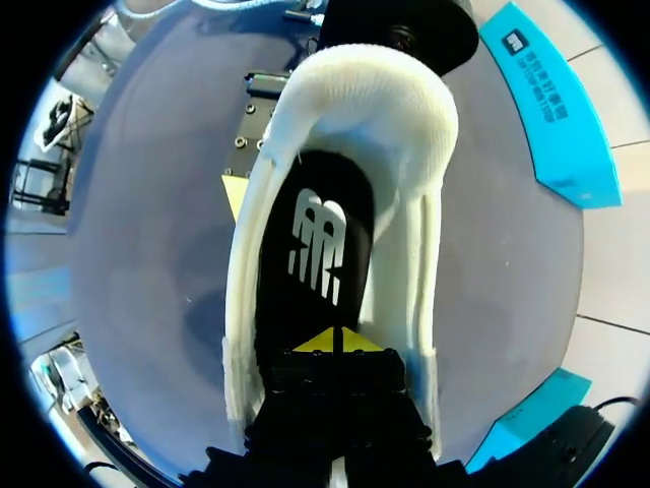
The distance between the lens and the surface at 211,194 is 5 inches.
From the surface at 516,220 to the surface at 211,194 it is 12 inches.
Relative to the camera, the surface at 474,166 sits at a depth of 7 inches.
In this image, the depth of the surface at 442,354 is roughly 7 inches.
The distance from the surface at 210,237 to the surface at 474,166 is 10 inches.
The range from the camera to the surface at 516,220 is 7 inches.
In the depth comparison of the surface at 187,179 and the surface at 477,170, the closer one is the surface at 187,179.
